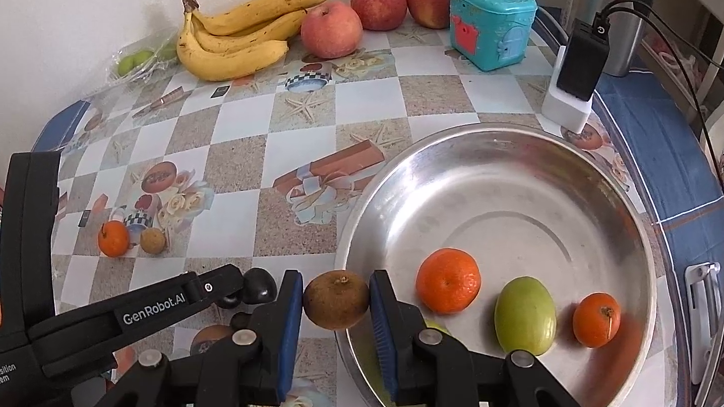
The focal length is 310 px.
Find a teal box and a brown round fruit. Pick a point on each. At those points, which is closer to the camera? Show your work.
Teal box: pixel (490, 22), depth: about 23.3 cm
Brown round fruit: pixel (337, 300), depth: about 11.1 cm
Depths: 11.1 < 23.3
Answer: brown round fruit
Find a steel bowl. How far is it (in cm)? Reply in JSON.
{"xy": [510, 166], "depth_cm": 21.5}
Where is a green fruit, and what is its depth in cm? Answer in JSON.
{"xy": [526, 315], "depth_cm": 13.8}
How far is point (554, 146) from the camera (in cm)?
19.2
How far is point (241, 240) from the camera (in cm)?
24.2
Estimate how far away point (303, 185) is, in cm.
25.4
